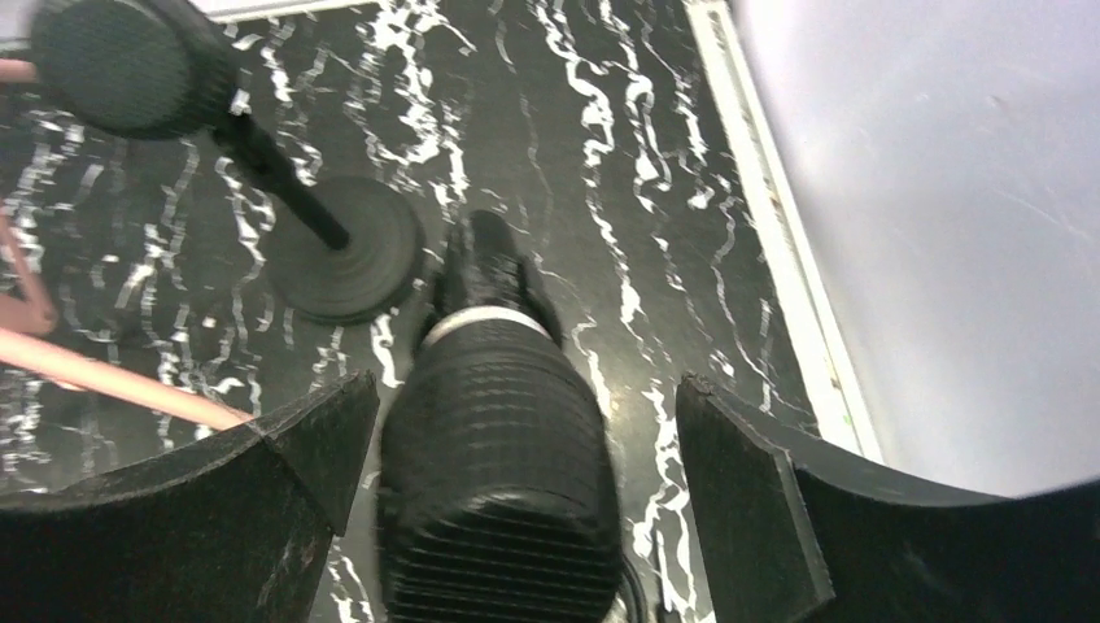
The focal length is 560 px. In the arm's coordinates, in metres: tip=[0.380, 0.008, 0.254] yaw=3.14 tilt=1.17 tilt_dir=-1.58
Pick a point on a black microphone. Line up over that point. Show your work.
Black microphone: pixel (498, 496)
Spot straight below the gripper: (521, 384)
Gap right in the picture: about -0.002 m
Gap up in the picture: about -0.028 m
Picture right, in the arm's axes = (cos(yaw), sin(yaw)) = (cos(3.14), sin(3.14)) = (-1.000, 0.002)
Picture up, in the arm's axes = (-sin(yaw), cos(yaw)) = (-0.002, -1.000)
Move = gap right * picture right + gap up * picture up = -0.002 * (-1.000, 0.002) + (-0.028) * (-0.002, -1.000) = (0.002, 0.028) m
New position = tip + move = (0.380, 0.008) + (0.002, 0.028) = (0.382, 0.036) m
Distance to move = sqrt(0.002^2 + 0.028^2) = 0.028 m
Lined up before the move (within 0.02 m)? 0.028 >= 0.02, so no
